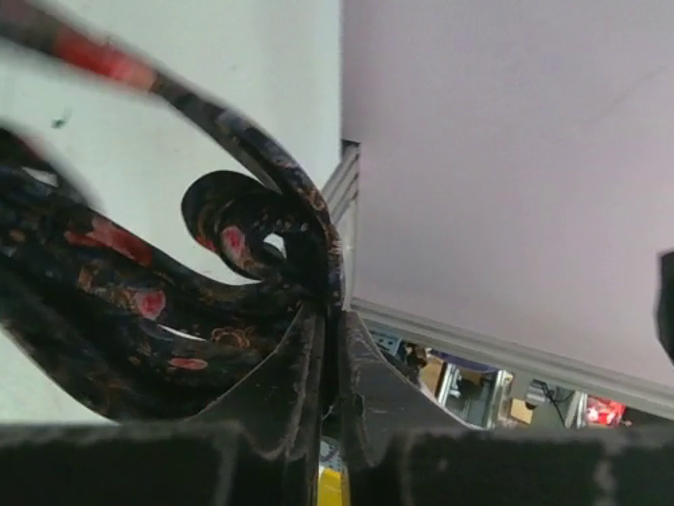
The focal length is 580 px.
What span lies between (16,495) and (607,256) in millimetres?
749

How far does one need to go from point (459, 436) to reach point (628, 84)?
2.040 ft

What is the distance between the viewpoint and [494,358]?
0.85m

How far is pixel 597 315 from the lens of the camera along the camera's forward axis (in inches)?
29.82

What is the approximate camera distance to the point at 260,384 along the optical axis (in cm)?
9.2

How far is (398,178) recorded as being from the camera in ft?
2.42

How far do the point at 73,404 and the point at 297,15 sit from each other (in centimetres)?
33.8

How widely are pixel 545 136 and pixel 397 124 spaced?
16.8 centimetres

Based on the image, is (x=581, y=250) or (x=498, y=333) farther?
(x=498, y=333)

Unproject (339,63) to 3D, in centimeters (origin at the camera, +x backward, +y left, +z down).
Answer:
(-59.5, -0.3, -19.5)

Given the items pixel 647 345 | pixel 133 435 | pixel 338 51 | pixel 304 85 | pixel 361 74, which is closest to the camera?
pixel 133 435

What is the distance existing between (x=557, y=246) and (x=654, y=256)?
0.11 meters

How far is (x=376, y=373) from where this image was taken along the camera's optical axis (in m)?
0.10

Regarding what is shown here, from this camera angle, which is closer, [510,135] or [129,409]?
[129,409]

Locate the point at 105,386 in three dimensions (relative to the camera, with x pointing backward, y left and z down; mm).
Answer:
(-154, 61, 36)

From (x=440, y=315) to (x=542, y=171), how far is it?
0.957 ft

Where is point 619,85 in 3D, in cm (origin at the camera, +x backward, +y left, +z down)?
(-56.6, -27.9, -16.6)

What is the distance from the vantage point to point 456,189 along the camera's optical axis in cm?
71.4

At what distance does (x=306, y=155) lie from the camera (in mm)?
571

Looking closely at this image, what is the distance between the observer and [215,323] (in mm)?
159

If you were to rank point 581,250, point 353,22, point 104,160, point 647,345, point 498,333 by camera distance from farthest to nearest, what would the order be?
point 498,333 → point 647,345 → point 581,250 → point 353,22 → point 104,160

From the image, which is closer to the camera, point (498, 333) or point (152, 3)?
point (152, 3)

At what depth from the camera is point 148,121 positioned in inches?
12.68
